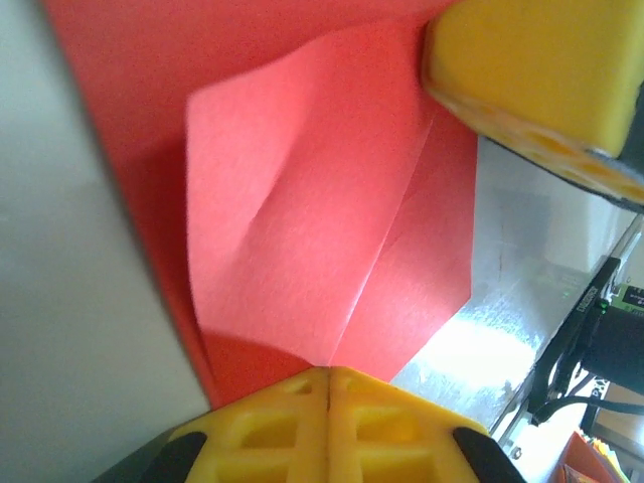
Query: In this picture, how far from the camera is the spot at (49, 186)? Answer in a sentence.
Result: That's 45 mm.
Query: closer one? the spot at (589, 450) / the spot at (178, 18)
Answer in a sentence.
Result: The spot at (178, 18) is the nearer one.
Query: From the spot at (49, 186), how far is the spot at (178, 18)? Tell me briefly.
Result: Best guess: 26 mm.
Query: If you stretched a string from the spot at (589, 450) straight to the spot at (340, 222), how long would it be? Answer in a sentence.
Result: My estimate is 724 mm.
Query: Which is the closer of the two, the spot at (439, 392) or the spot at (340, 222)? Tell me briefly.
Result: The spot at (340, 222), I think.
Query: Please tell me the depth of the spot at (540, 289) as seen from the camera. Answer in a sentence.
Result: Its depth is about 228 mm.
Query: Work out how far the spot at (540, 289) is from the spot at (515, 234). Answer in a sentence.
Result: My estimate is 83 mm.
